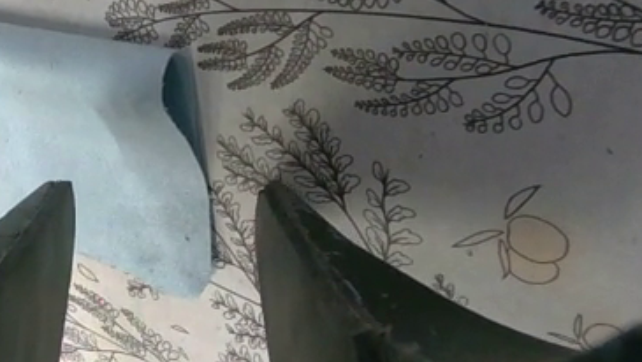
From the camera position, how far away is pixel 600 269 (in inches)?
5.19

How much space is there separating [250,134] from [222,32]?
2.1cm

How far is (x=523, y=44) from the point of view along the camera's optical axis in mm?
117

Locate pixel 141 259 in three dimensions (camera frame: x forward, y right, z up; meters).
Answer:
(0.181, -0.043, -0.019)

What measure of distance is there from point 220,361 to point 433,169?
0.083m

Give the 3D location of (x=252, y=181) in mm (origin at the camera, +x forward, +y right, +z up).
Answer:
(154, -14, 0)

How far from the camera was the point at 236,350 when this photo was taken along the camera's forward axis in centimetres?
18.4

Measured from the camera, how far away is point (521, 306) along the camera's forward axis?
0.142 m

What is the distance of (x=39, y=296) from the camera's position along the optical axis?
0.102m

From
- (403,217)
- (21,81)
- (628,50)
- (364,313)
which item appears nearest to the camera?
(364,313)

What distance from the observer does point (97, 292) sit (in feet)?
0.651

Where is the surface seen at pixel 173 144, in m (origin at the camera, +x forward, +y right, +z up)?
(0.155, -0.031, 0.007)

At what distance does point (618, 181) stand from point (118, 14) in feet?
0.302

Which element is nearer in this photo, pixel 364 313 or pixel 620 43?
pixel 364 313

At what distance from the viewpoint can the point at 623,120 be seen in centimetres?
11.7

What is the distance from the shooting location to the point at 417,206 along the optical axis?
0.460 feet

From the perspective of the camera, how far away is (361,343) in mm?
73

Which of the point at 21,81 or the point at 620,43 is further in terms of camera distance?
the point at 21,81

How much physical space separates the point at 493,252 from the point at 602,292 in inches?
0.67

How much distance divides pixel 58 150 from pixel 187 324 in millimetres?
53

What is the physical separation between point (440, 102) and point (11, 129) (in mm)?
106

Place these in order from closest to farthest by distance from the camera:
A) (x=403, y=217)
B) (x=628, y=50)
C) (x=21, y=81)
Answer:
(x=628, y=50) < (x=403, y=217) < (x=21, y=81)

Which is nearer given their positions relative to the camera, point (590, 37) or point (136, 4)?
point (590, 37)
